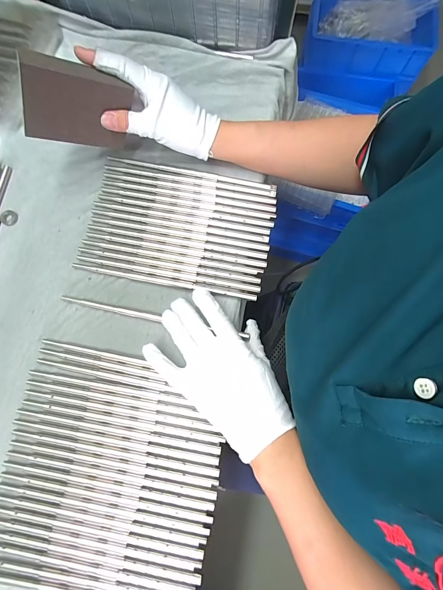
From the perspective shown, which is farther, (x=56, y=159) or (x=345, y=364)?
(x=56, y=159)

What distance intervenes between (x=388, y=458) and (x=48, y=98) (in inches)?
15.45

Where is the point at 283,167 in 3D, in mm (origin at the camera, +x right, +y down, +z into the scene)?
(71, -148, 348)

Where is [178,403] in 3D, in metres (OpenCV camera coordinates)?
(-0.044, 0.111, 0.309)

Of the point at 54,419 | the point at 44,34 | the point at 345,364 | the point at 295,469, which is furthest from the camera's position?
the point at 44,34

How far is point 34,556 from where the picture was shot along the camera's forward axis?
0.922 ft

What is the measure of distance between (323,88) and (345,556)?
129.9 centimetres

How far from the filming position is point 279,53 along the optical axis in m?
0.396

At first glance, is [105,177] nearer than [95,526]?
No

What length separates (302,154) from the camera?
332mm

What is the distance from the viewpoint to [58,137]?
1.020 feet

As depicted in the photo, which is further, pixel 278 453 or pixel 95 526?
pixel 95 526

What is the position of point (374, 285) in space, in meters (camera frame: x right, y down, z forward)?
(0.099, -0.006, 0.195)

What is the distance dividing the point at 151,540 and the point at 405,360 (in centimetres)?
28.0

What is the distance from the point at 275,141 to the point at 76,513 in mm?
426

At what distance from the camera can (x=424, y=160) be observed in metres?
0.211

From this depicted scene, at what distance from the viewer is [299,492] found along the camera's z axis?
242mm

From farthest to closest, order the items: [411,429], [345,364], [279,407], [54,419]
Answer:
[54,419] → [279,407] → [345,364] → [411,429]

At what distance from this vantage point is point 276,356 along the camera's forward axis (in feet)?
1.209

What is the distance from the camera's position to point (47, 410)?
312mm

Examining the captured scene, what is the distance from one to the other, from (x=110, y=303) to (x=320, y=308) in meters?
0.234

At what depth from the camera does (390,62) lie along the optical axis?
994 millimetres

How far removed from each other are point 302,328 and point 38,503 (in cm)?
30.4
